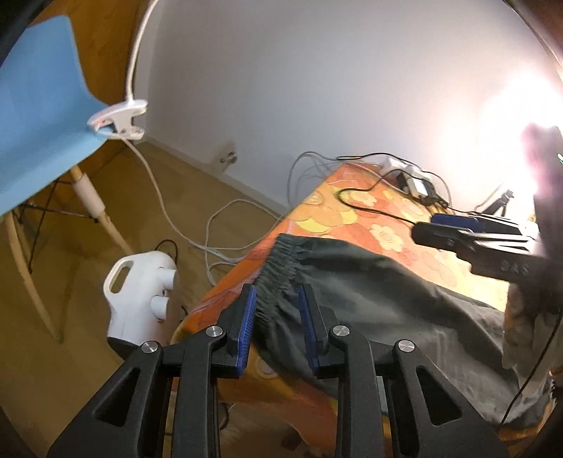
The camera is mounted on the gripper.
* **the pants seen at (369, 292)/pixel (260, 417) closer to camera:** pants seen at (369, 292)
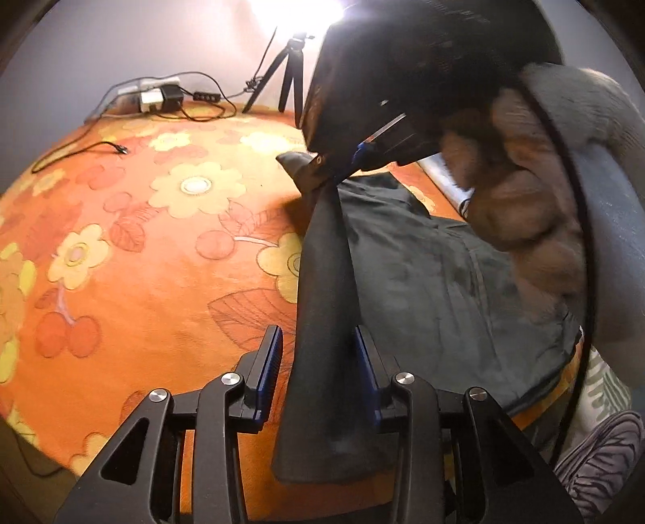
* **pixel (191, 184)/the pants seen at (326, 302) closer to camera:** pants seen at (326, 302)
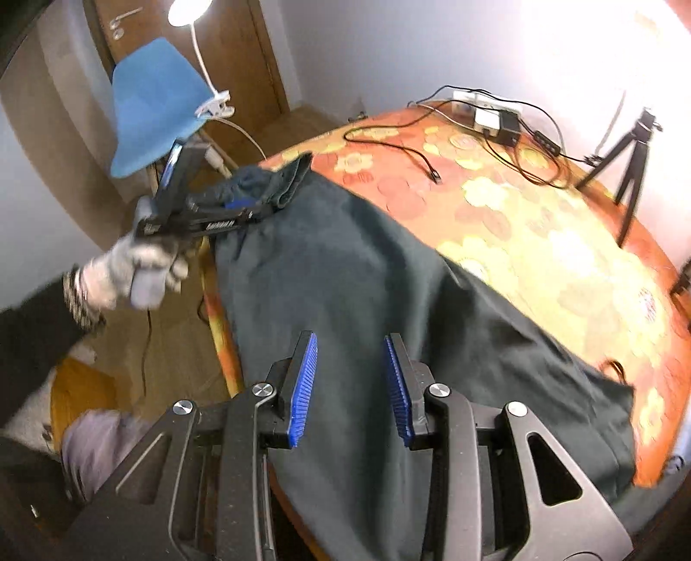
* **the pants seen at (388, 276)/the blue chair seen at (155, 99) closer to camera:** pants
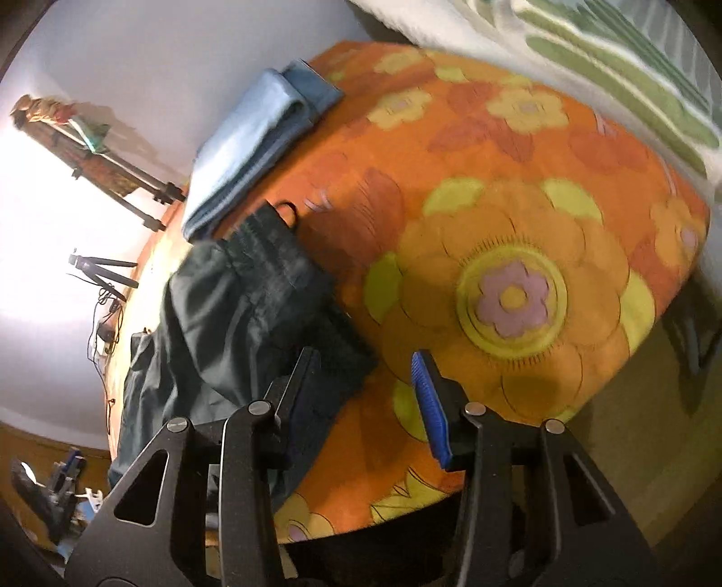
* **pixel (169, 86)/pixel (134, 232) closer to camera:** pixel (169, 86)
